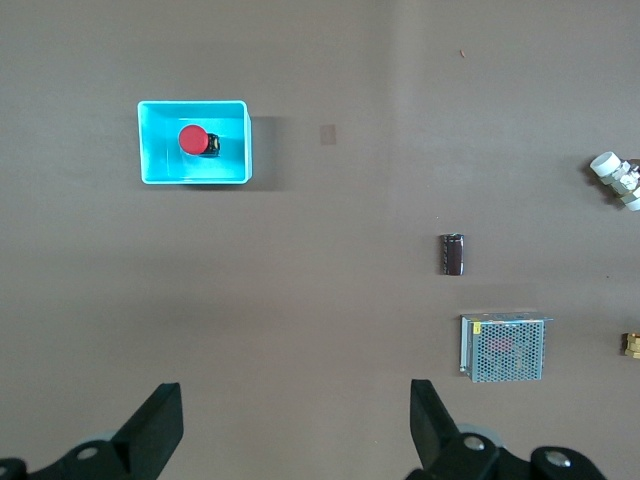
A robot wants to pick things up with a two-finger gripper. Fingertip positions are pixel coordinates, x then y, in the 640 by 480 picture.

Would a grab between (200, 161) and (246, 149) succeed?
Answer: No

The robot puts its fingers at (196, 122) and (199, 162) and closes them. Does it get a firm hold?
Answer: Yes

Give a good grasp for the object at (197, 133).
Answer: [[192, 162], [207, 121]]

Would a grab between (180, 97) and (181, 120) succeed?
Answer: Yes

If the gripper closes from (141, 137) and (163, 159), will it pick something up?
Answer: No

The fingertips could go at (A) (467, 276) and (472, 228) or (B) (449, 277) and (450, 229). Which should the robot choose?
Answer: B

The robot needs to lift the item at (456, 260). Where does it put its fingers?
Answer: [[437, 253], [465, 253]]

